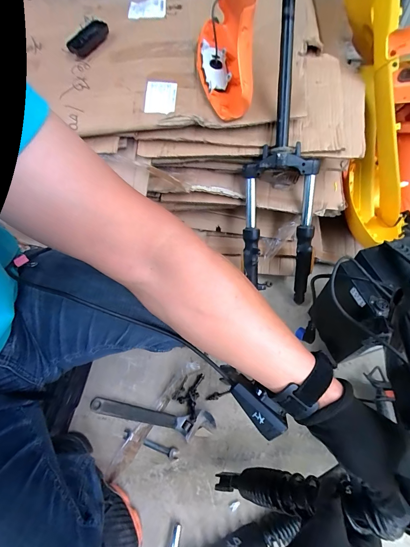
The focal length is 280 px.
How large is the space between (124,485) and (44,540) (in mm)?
424

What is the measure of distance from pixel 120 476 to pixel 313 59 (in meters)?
1.06

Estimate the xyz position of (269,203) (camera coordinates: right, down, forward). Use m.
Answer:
(0.164, -0.175, 0.722)

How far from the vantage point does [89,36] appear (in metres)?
0.70

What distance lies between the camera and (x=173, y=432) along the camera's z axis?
0.62 m

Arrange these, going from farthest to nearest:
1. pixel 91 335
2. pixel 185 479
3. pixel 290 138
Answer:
pixel 290 138, pixel 185 479, pixel 91 335

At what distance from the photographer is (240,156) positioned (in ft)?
2.24

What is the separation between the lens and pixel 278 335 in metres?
0.25

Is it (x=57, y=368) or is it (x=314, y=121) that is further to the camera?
(x=314, y=121)

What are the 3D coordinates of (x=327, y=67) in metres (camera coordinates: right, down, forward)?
(0.293, -0.490, 0.699)

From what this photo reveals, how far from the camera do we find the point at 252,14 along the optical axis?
0.56 m

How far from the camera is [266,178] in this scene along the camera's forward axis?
741mm

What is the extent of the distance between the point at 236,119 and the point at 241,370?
22.46 inches

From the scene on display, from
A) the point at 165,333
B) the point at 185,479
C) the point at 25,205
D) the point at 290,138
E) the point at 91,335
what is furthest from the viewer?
the point at 290,138

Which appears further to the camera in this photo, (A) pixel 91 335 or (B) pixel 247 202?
(B) pixel 247 202

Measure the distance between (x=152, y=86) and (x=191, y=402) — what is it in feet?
2.44

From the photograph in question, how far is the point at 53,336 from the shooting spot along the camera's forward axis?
0.39 metres

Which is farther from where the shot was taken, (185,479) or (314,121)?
(314,121)

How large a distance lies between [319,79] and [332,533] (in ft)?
2.81

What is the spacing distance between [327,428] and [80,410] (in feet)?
1.99

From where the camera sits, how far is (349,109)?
69.6 cm

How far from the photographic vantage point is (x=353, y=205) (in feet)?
2.56

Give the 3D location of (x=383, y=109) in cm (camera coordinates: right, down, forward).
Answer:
(46.1, -41.9, 74.4)
